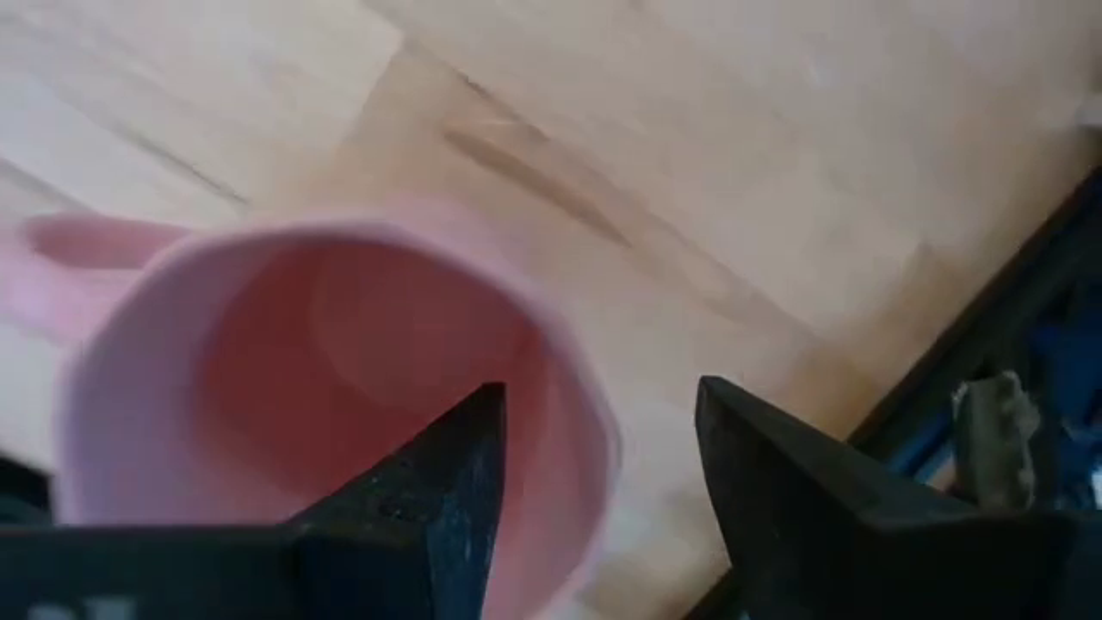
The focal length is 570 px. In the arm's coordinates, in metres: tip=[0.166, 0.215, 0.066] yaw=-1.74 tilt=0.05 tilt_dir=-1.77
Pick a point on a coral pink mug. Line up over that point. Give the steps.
Coral pink mug: at (328, 396)
Spot straight below the gripper: (572, 284)
Gap right in the image ≈ -0.079 m
Gap up in the image ≈ -0.035 m
Image right, in the arm's axes = (cos(yaw), sin(yaw)) = (cos(-1.74), sin(-1.74)) = (-0.168, -0.986)
Image up, in the arm's axes = (-sin(yaw), cos(yaw)) = (0.986, -0.168)
Move = gap right * image right + gap up * image up = -0.079 * (-0.168, -0.986) + (-0.035) * (0.986, -0.168) = (-0.021, 0.084) m
Target = tip + move = (0.166, 0.215) + (-0.021, 0.084) = (0.145, 0.299) m
Length of the move = sqrt((-0.021)^2 + 0.084^2) = 0.087 m
Lined up already (within 0.02 m)? 0.087 >= 0.02, so no
